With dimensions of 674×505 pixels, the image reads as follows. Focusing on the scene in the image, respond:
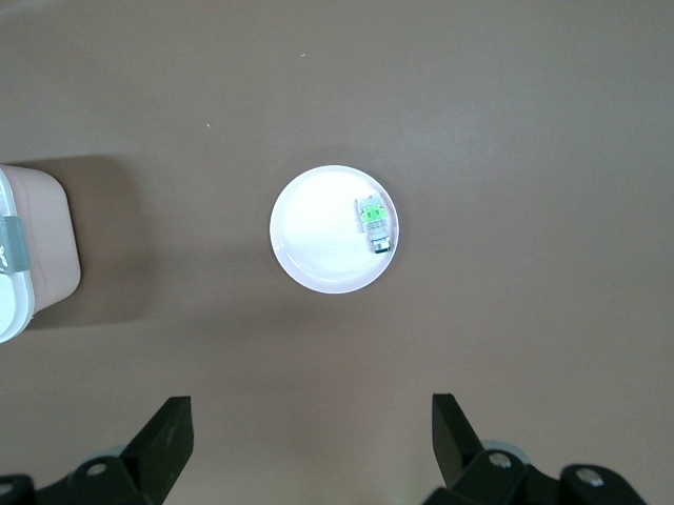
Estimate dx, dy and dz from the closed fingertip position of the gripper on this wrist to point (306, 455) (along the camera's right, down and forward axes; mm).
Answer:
(-42, 268, 497)

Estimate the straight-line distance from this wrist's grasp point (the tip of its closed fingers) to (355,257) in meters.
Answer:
0.44

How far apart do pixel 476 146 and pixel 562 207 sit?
15.4cm

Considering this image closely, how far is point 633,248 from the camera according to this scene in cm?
58.7

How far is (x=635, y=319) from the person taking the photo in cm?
60.4

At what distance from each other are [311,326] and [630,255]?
1.581 ft

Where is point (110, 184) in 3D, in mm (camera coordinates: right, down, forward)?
(-341, -104, 602)

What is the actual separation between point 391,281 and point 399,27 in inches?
13.97

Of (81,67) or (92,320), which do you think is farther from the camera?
(92,320)

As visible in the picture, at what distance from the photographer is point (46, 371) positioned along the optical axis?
65.6 cm

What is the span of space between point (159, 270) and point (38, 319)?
21.9cm

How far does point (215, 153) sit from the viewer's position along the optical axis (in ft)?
1.94

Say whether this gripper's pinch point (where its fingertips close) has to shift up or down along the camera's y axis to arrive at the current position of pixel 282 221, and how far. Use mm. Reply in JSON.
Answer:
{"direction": "up", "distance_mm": 107}

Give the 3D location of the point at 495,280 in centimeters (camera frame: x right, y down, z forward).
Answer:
(23.1, 3.9, 60.3)

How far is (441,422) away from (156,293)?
58.4 cm

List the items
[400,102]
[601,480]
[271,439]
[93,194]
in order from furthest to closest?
[271,439]
[93,194]
[400,102]
[601,480]

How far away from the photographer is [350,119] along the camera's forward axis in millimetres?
575

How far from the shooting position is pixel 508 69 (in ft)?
1.82

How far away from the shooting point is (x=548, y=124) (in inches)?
22.26

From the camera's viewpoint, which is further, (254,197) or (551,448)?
(551,448)

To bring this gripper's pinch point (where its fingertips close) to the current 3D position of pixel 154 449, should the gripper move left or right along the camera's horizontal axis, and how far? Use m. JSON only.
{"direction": "left", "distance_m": 0.043}

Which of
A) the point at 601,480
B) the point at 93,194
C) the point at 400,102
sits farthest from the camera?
the point at 93,194

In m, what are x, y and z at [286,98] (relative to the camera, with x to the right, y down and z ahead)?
(-0.074, -0.220, 0.574)

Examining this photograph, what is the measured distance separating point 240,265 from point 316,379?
21.3 cm

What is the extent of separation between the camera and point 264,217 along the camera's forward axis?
1.975 feet

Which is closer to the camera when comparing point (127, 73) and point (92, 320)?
point (127, 73)

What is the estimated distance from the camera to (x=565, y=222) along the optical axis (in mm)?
585
